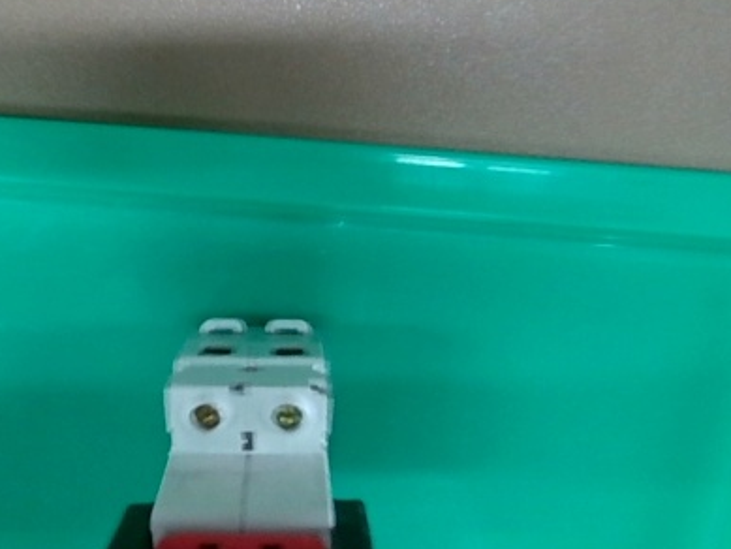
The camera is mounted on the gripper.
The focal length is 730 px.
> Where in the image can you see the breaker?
x=247, y=546
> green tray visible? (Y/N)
Y.
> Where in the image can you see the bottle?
Not visible.
